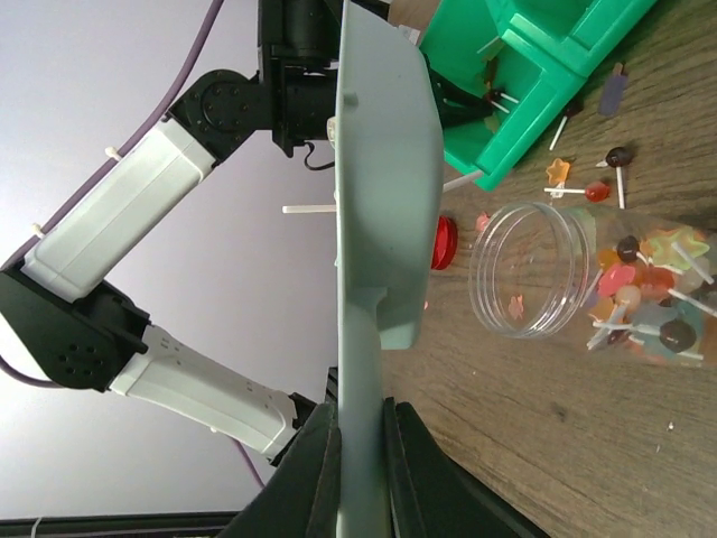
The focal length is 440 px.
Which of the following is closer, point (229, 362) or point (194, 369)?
point (194, 369)

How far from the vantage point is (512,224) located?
199 millimetres

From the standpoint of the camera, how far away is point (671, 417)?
24.4 cm

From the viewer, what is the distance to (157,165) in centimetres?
35.9

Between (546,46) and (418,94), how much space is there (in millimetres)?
270

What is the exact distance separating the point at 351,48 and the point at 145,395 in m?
0.425

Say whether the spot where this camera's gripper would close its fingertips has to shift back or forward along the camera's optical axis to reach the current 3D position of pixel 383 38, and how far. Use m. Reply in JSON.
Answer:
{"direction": "forward", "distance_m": 0.020}

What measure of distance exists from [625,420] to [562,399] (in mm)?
51

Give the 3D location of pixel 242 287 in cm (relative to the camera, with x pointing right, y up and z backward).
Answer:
(-20.9, -3.4, -80.5)

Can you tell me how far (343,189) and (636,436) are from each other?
268 mm

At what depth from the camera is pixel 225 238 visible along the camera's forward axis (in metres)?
0.794

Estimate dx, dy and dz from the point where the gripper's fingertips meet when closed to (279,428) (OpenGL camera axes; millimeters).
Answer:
(-87, -144, -391)

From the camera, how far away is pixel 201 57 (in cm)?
78.4

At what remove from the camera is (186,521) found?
77.9 cm

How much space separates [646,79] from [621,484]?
0.859ft

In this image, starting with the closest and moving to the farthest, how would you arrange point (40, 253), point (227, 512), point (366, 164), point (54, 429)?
point (366, 164), point (40, 253), point (54, 429), point (227, 512)

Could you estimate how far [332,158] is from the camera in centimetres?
85.2

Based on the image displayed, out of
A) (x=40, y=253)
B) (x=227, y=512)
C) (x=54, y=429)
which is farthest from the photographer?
(x=227, y=512)

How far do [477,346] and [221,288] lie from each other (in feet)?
1.705

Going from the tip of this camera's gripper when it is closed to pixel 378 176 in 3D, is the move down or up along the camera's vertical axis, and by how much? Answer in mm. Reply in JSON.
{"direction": "up", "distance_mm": 54}

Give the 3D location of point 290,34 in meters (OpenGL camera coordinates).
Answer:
(-0.054, 0.193, -0.357)

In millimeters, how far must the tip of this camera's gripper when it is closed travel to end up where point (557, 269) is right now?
120

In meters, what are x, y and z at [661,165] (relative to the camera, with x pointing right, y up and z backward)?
(0.191, 0.065, -0.270)

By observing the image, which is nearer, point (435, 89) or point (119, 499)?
point (435, 89)

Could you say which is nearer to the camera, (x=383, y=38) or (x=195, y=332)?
(x=383, y=38)

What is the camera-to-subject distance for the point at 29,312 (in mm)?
358

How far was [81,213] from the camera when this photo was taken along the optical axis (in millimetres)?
358
